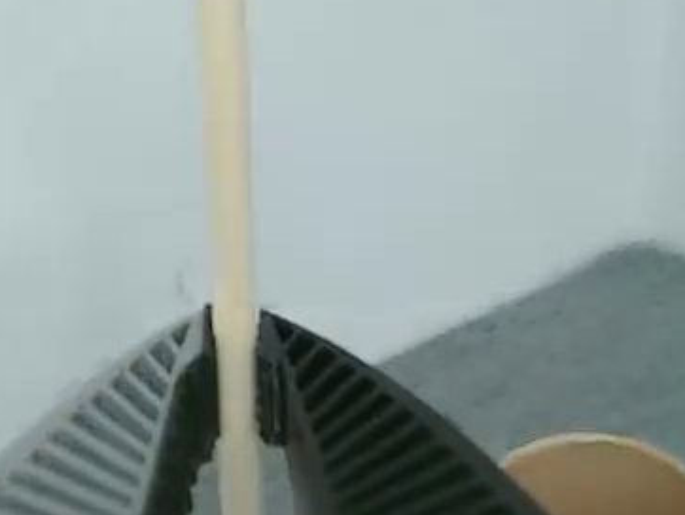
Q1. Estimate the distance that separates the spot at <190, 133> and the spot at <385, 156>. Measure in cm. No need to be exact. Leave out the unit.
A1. 14

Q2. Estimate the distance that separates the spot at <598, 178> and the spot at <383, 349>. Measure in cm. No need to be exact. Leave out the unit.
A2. 23

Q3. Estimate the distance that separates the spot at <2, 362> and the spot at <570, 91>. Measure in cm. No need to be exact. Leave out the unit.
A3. 41

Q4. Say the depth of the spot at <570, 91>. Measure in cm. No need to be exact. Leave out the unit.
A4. 61

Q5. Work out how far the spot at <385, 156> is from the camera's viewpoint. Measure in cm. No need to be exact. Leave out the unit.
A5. 52

